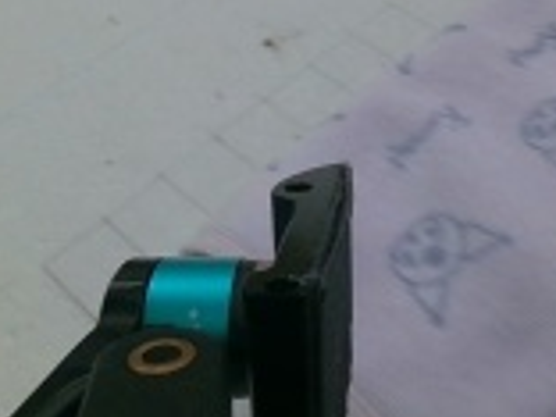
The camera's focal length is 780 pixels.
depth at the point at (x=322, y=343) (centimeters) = 7.8
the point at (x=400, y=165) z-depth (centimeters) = 21.5
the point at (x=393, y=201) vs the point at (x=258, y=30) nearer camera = point at (x=393, y=201)
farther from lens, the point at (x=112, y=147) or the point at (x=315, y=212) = point at (x=112, y=147)
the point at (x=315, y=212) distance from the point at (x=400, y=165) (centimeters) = 12.8
